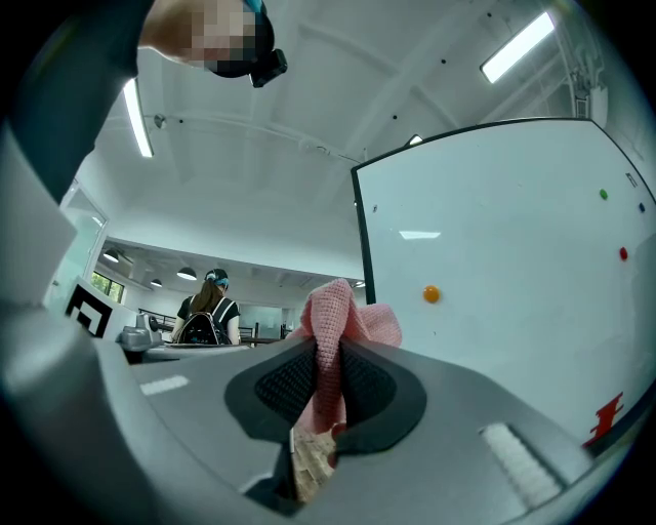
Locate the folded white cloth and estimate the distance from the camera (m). no folded white cloth visible
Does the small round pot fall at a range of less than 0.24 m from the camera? not found
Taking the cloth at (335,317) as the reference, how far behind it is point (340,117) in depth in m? 1.56 m
